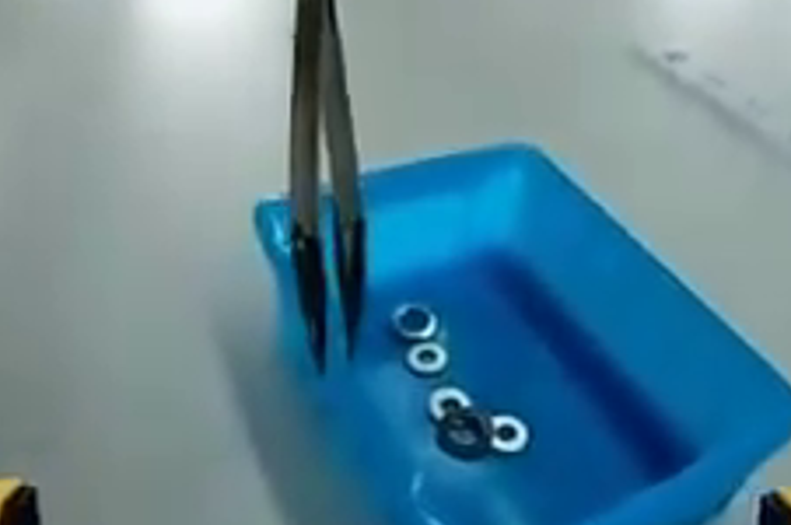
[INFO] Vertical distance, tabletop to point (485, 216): 2.4 cm
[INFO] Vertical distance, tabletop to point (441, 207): 3.3 cm
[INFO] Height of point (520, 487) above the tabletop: 0.0 cm
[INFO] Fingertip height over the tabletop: 9.1 cm
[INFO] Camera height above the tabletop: 21.0 cm
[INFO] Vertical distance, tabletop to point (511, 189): 3.5 cm
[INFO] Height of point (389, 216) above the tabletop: 3.5 cm
